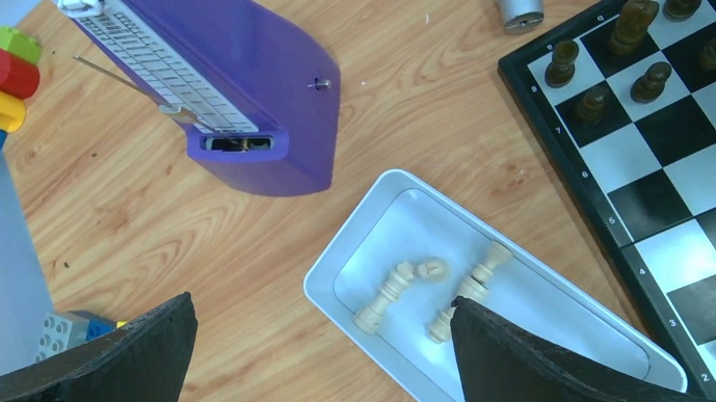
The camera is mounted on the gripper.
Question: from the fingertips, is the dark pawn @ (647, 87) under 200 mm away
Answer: no

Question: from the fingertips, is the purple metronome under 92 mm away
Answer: no

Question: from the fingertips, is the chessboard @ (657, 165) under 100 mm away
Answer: no

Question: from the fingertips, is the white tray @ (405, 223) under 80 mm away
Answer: no

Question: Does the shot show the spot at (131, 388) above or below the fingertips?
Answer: below

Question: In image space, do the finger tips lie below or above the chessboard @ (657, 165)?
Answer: below

